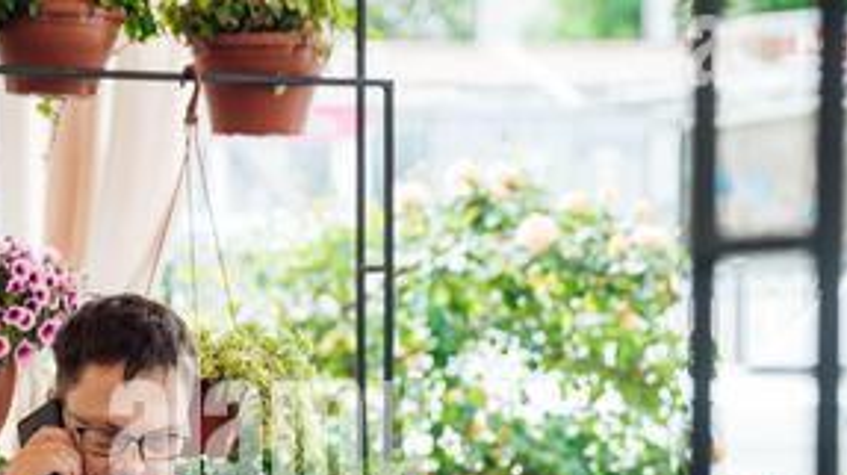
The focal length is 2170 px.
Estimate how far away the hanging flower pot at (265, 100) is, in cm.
354.3
